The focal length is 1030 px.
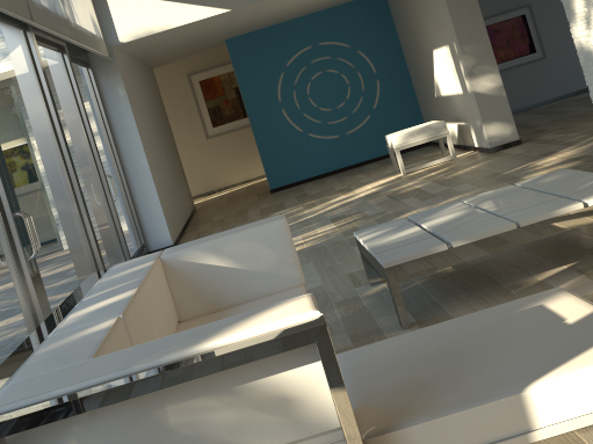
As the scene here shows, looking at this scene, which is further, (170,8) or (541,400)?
(170,8)

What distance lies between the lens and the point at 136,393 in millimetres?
2094

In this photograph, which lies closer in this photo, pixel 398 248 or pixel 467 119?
pixel 398 248

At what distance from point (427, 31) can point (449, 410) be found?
1014 cm

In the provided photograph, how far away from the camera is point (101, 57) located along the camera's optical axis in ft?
34.2

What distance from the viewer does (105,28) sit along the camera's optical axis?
34.1 feet

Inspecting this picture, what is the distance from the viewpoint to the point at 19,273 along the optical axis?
473 centimetres

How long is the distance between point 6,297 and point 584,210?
8.32 ft

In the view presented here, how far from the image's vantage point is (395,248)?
482cm

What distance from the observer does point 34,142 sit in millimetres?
5905

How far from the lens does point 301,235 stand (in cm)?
874

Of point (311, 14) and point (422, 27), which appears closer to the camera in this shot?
point (422, 27)

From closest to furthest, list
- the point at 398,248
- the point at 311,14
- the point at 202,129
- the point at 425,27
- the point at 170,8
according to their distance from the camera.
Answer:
1. the point at 398,248
2. the point at 170,8
3. the point at 425,27
4. the point at 311,14
5. the point at 202,129

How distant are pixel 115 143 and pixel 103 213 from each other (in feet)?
8.03

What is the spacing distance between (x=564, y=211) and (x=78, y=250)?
305 centimetres

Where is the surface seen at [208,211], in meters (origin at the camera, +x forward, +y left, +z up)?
(14.31, 1.23, 0.15)

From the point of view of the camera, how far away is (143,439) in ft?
7.19

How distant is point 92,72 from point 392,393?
844 centimetres

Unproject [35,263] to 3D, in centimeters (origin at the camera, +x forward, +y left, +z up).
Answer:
(492, 125, -20)

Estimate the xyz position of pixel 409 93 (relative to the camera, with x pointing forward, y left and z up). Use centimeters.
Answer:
(1406, -154, 176)

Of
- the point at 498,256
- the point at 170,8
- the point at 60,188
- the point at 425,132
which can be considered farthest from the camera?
the point at 425,132

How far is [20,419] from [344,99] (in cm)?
1218

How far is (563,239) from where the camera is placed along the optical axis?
5.46 metres
